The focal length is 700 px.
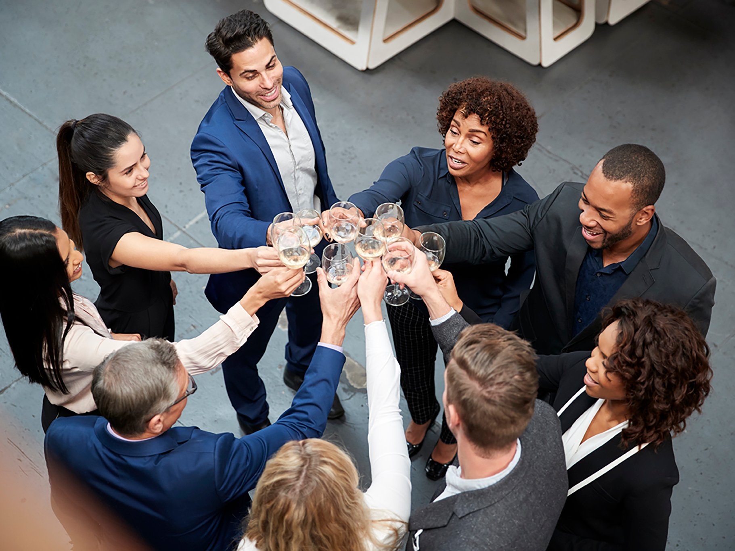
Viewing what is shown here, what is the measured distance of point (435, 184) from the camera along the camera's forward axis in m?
2.84

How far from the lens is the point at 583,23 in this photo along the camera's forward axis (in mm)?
5397

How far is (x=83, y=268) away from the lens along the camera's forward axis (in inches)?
162

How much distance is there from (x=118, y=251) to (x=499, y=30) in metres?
3.91

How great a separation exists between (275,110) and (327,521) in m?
1.79

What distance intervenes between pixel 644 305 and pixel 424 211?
1075 millimetres

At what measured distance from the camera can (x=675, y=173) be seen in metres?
4.69

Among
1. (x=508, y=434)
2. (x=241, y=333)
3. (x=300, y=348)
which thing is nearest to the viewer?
(x=508, y=434)

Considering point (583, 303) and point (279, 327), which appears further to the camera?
point (279, 327)

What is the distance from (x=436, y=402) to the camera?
346cm

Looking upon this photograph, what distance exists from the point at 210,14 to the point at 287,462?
465 centimetres

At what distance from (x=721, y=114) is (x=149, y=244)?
432 cm

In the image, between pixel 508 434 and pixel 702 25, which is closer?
pixel 508 434

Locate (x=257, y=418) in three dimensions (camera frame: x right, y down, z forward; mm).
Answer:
(-535, 694, 3371)

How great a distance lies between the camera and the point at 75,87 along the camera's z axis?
4.98 meters

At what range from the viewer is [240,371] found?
315 cm

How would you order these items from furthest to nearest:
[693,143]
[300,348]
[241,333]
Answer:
[693,143]
[300,348]
[241,333]

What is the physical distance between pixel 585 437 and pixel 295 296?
146cm

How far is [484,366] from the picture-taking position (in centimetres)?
177

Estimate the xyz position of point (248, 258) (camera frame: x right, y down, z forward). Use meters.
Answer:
(-0.43, -0.06, 2.49)

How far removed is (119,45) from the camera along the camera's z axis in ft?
17.3

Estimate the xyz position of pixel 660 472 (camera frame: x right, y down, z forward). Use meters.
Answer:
(0.82, 0.55, 1.95)
